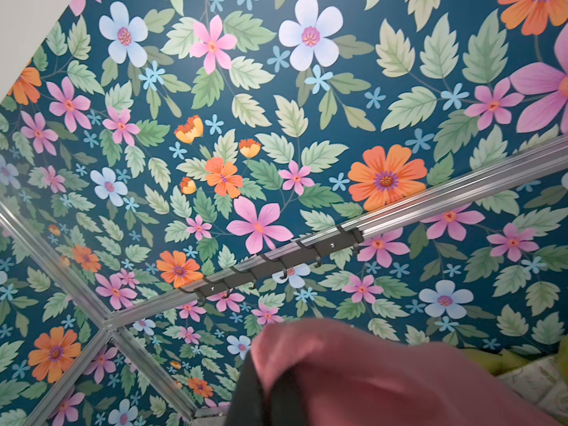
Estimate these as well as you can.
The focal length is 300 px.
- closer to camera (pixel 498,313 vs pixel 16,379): pixel 498,313
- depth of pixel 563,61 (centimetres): 38.4
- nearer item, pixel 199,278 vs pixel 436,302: pixel 436,302
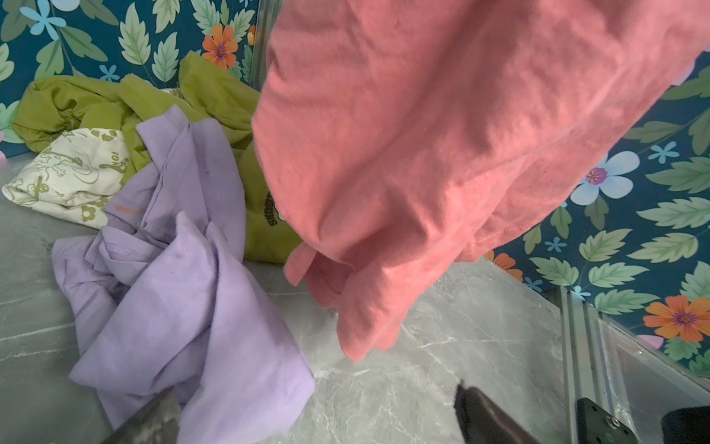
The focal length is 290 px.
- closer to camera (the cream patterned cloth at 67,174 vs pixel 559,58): pixel 559,58
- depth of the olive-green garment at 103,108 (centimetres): 33.5
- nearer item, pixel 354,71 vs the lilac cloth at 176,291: pixel 354,71
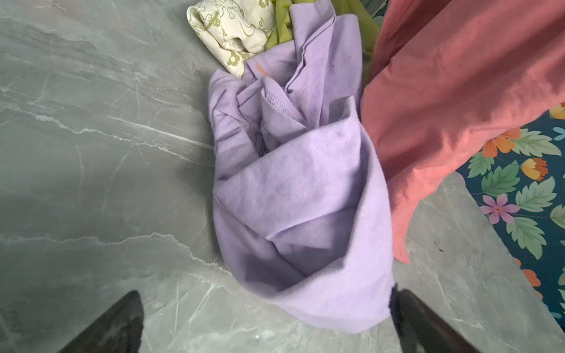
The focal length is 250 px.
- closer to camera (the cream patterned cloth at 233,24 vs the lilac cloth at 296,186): lilac cloth
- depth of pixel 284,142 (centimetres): 21.5
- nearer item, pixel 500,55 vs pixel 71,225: pixel 71,225
